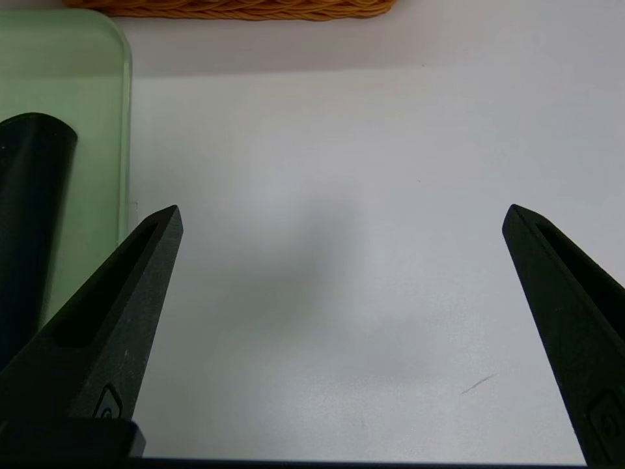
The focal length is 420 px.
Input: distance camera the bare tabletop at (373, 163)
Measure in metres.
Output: 0.274 metres
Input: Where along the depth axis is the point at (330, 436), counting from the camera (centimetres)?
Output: 23.1 centimetres
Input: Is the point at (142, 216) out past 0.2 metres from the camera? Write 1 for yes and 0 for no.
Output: 1
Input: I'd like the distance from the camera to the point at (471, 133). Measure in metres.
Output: 0.284 metres
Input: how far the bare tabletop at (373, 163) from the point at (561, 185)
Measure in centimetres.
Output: 12.5 centimetres
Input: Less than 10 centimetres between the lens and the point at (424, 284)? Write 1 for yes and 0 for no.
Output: 0
